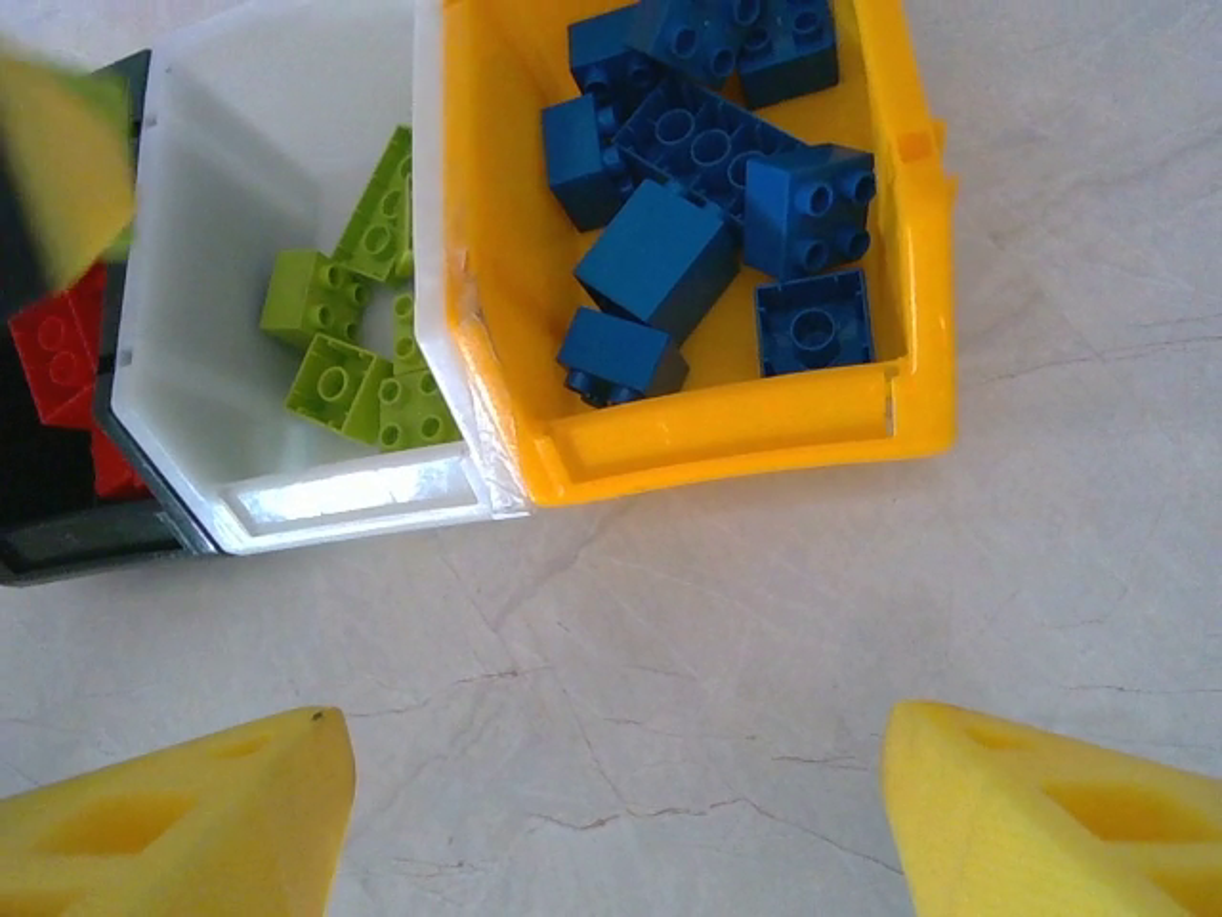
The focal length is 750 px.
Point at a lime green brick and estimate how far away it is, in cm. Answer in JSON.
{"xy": [316, 297], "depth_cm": 28.2}
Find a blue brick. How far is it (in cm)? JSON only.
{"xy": [659, 266], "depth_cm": 22.6}
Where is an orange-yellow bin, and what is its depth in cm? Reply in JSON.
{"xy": [736, 421], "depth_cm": 20.1}
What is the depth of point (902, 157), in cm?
16.4
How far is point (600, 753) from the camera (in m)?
0.236
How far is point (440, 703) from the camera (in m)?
0.259
